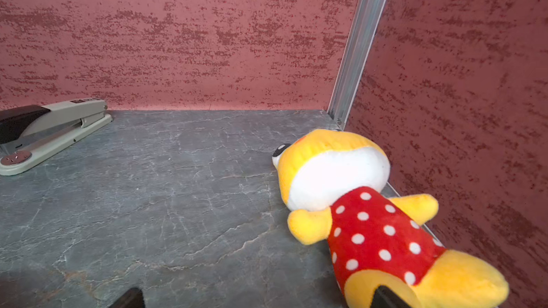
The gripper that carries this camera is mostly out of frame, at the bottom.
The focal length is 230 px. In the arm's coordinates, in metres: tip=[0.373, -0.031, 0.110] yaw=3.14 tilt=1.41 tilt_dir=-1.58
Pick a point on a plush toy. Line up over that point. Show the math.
Plush toy: pixel (358, 218)
Spot straight below the gripper: below the picture
Gap right in the picture ≈ 0.085 m
Gap up in the picture ≈ 0.085 m
Picture right, in the arm's axes = (cos(yaw), sin(yaw)) = (cos(3.14), sin(3.14)) = (-1.000, 0.002)
Picture up, in the arm's axes = (-sin(yaw), cos(yaw)) = (-0.002, -1.000)
Move = gap right × picture right + gap up × picture up = 0.085 × (-1.000, 0.002) + 0.085 × (-0.002, -1.000) = (-0.085, -0.085) m
Goal = tip + move = (0.373, -0.031) + (-0.085, -0.085) = (0.288, -0.116) m
Distance to move = √((-0.085)² + (-0.085)²) = 0.120 m
Lined up already (within 0.02 m)? 0.120 ≥ 0.02, so no
